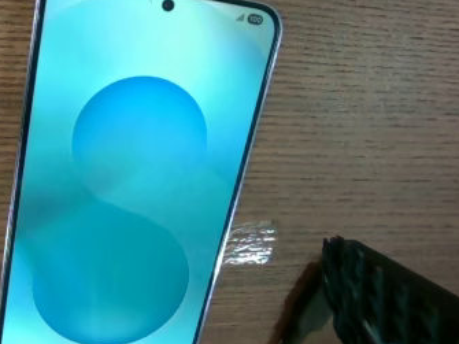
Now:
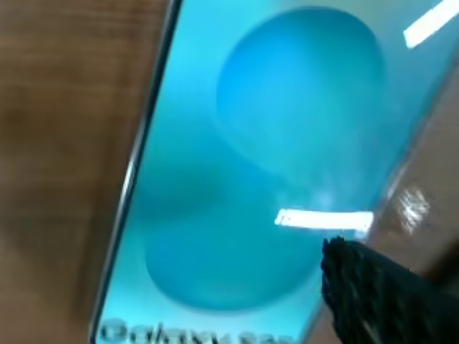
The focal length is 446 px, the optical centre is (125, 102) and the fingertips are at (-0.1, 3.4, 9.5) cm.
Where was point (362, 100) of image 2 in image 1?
[192, 145]
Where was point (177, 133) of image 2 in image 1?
[45, 179]
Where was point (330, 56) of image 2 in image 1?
[160, 112]
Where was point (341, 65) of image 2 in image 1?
[170, 117]
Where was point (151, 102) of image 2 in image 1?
[22, 151]
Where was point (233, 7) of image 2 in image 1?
[79, 79]
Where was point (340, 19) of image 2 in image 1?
[162, 84]
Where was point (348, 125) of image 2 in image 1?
[185, 164]
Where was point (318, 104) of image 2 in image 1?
[158, 150]
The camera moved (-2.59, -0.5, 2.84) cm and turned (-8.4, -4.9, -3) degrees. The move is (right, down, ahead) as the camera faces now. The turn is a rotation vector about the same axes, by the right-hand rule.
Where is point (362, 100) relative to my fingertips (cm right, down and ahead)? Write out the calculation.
Match in image 1: (192, 145)
Lens distortion: small
With the camera's turn undone = (192, 145) rotated by (8.4, 4.9, 3) degrees = (231, 84)
Parallax in x = 231 − 362 = -131 px
Pixels from centre = 231 − 125 = 106 px
Depth = (focal length × move right − pixels from centre × move ahead) ÷ parallax = (446 × (-2.59) − 106 × 2.84) ÷ (-131) = (-1155.14 − 301.04) ÷ (-131) = -1456.18 ÷ (-131) = 11.1 cm
Right of the camera = (x − centre x) × depth ÷ focal length = (362 − 125) × 11.1 ÷ 446 = 5.9 cm
Down from the camera = (y − centre y) × depth ÷ focal length = (100 − 102) × 11.1 ÷ 446 = 0.0 cm
Offset = (right, down, depth) − fingertips = (5.9, 0.0, 11.1) − (-0.1, 3.4, 9.5) = (6.0, -3.4, 1.6) cm
If I closed now, would that point be between the fingertips? no
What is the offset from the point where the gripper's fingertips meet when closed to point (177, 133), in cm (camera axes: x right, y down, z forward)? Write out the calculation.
Match in image 1: (45, 179)
Lens distortion: small
With the camera's turn undone = (45, 179) rotated by (8.4, 4.9, 3) degrees = (83, 109)
Parallax in x = 83 − 177 = -94 px
Pixels from centre = 83 − 125 = -42 px
Depth = (focal length × move right − pixels from centre × move ahead) ÷ parallax = (446 × (-2.59) − (-42) × 2.84) ÷ (-94) = (-1155.14 − (-119.28)) ÷ (-94) = -1035.86 ÷ (-94) = 11.0 cm
Right of the camera = (x − centre x) × depth ÷ focal length = (177 − 125) × 11.0 ÷ 446 = 1.3 cm
Down from the camera = (y − centre y) × depth ÷ focal length = (133 − 102) × 11.0 ÷ 446 = 0.8 cm
Offset = (right, down, depth) − fingertips = (1.3, 0.8, 11.0) − (-0.1, 3.4, 9.5) = (1.4, -2.6, 1.5) cm
If I closed now, would that point be between the fingertips? no
